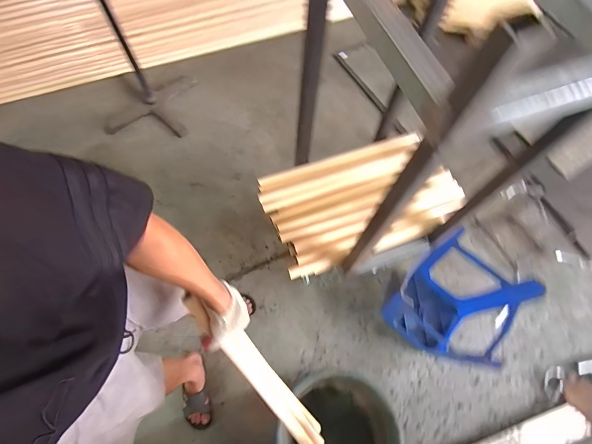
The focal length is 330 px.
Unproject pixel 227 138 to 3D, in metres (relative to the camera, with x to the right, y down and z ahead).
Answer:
(-0.365, -0.442, 1.745)

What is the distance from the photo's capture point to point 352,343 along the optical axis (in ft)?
4.331

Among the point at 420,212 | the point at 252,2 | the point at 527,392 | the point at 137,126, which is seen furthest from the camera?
the point at 252,2

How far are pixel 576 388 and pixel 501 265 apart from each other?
53.7 centimetres

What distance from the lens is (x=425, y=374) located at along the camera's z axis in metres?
1.326

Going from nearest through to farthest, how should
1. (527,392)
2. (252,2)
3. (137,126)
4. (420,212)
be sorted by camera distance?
1. (420,212)
2. (527,392)
3. (137,126)
4. (252,2)

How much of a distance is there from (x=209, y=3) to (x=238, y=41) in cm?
27.8

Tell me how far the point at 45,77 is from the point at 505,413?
2805 millimetres

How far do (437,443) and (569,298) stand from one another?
87.4cm

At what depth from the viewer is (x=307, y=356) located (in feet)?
4.321

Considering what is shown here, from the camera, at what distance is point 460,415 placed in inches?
49.06

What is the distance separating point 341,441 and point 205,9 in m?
2.359

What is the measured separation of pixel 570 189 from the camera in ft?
5.555

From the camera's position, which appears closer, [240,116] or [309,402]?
[309,402]

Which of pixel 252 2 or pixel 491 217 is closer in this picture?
pixel 491 217

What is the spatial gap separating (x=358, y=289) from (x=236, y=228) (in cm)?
61.2

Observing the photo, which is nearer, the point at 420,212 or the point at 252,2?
the point at 420,212

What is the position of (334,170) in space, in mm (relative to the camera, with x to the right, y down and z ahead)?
(127, -171, 1083)

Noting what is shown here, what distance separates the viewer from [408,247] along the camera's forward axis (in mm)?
1092

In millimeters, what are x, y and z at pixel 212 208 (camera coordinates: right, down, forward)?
(-393, -62, 1544)

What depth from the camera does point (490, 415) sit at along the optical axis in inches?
49.21

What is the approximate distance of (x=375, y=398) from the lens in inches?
46.50

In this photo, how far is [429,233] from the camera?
105.6 centimetres
